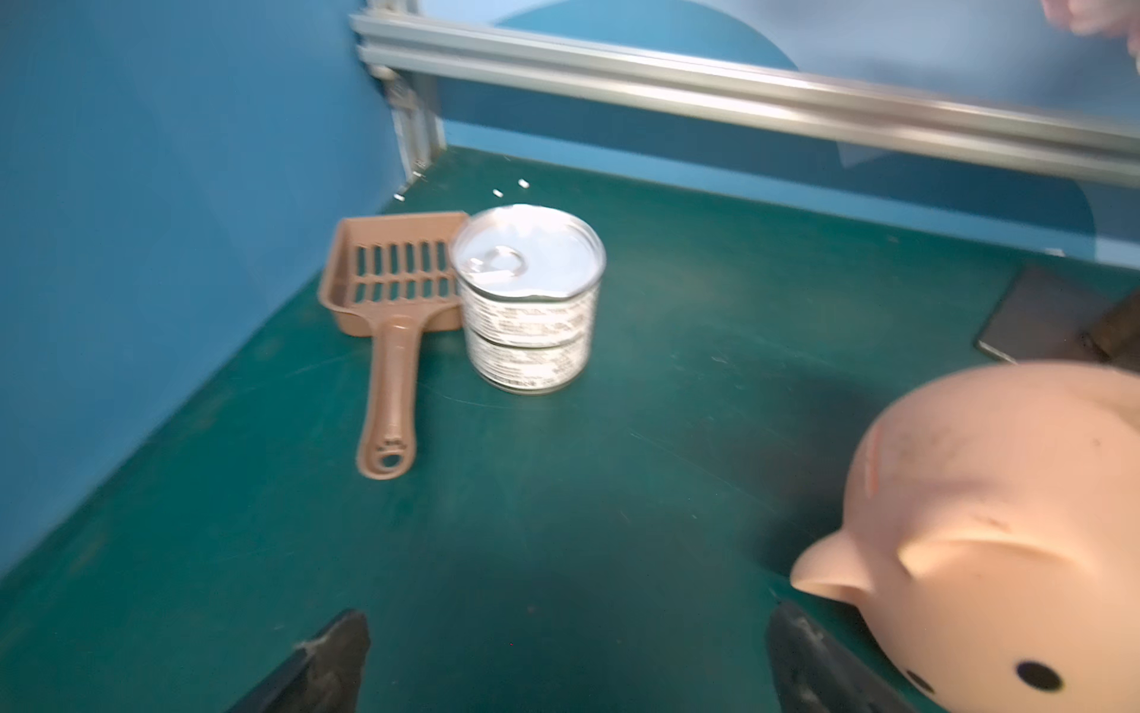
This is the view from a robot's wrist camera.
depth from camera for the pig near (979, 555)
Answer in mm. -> 104
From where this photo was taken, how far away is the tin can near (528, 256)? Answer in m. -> 0.192
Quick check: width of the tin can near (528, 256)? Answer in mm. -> 66
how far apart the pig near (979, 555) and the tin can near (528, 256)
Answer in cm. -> 18.1
